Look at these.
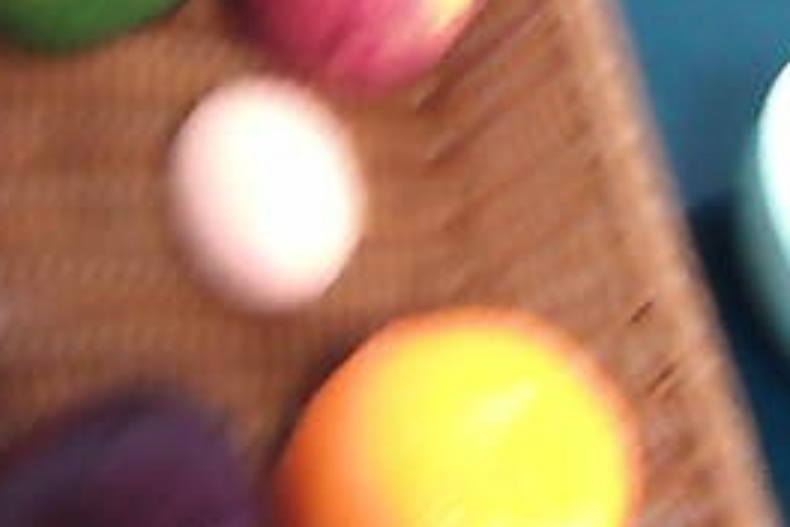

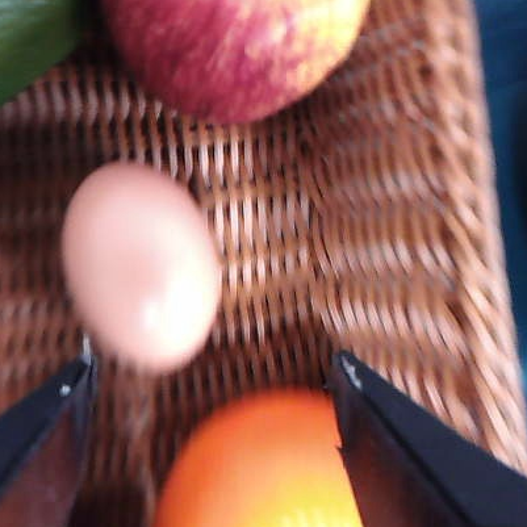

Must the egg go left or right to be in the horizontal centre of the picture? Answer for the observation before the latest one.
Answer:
right
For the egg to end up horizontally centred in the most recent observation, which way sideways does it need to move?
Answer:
right
